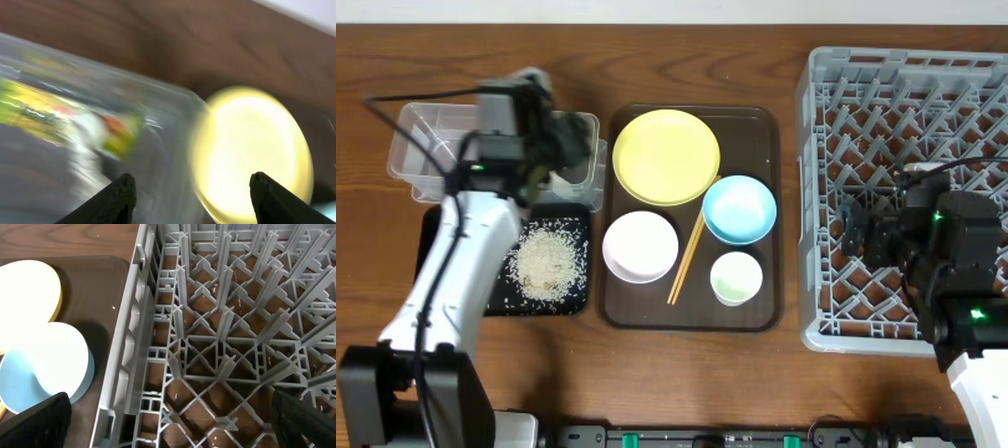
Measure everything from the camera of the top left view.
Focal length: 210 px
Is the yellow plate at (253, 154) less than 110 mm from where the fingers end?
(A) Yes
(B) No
B
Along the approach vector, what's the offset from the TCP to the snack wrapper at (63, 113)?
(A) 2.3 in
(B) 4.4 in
B
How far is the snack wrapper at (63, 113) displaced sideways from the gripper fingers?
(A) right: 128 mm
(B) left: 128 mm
B
